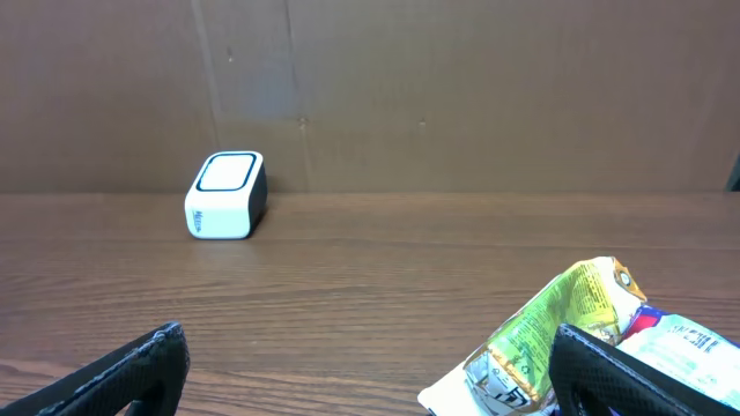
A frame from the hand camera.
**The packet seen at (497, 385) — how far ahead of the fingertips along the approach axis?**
That'd be 8.0 centimeters.

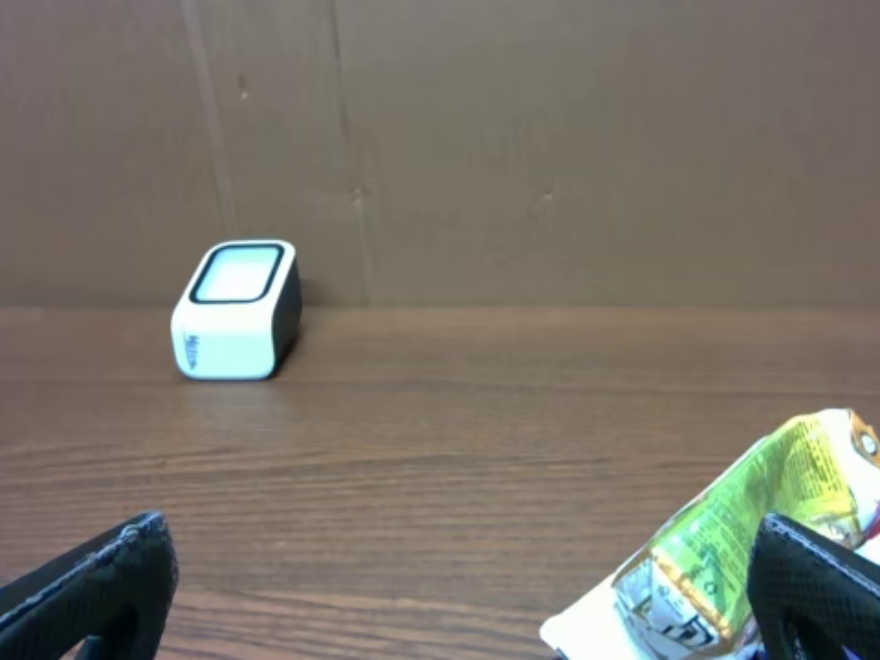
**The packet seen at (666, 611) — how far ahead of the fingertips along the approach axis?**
That'd be 8.0 centimeters.

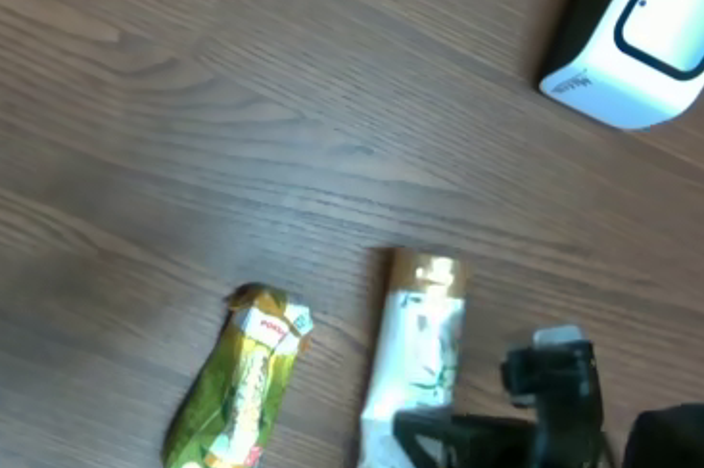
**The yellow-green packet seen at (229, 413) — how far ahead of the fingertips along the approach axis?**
That'd be 21.9 centimeters.

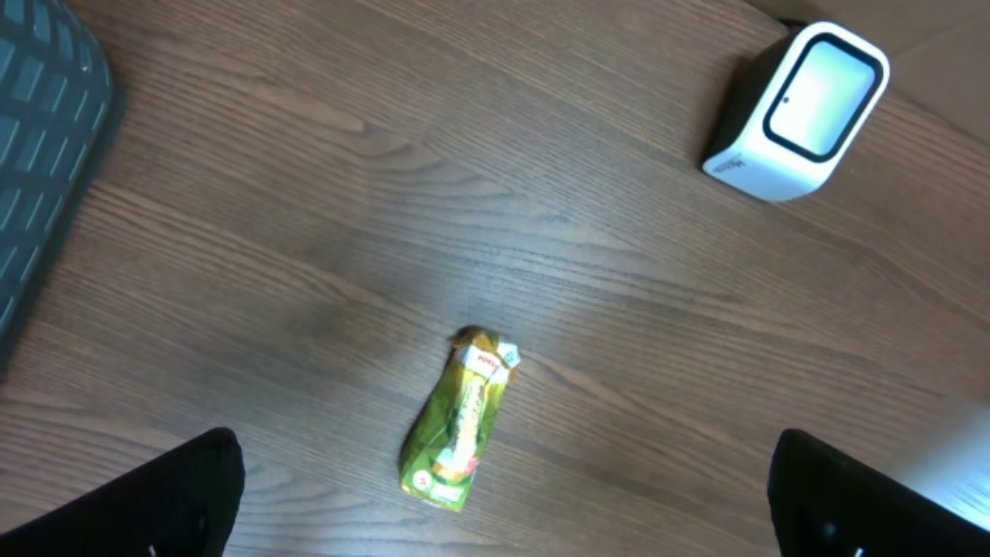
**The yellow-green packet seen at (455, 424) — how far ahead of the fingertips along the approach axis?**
That'd be 22.2 centimeters.

